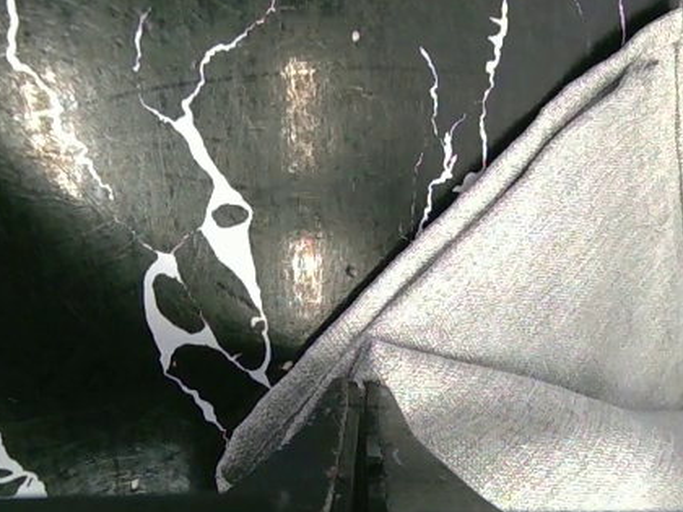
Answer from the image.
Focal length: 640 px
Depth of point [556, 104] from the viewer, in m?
About 0.17 meters from the camera.
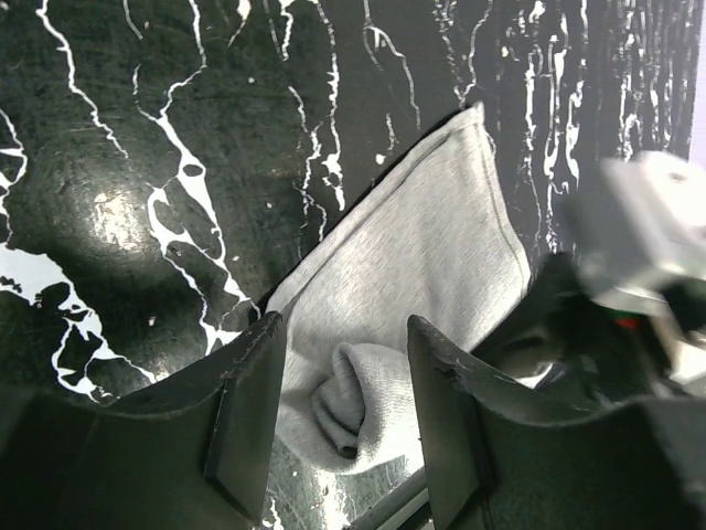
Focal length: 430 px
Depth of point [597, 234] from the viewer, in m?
About 0.13 meters from the camera.
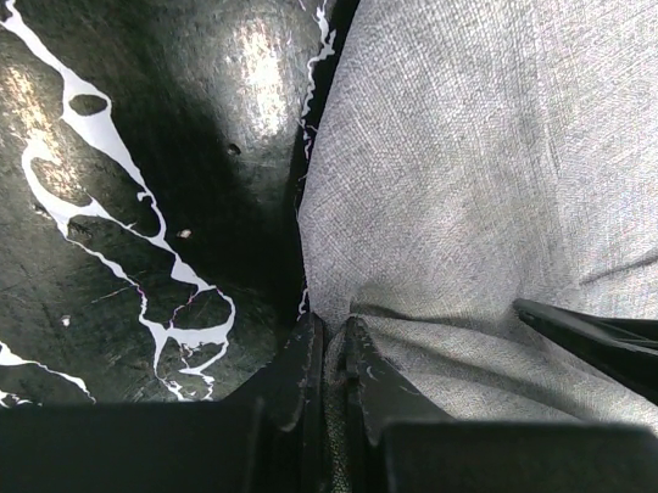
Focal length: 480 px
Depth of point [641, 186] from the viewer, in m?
About 0.18 meters from the camera.
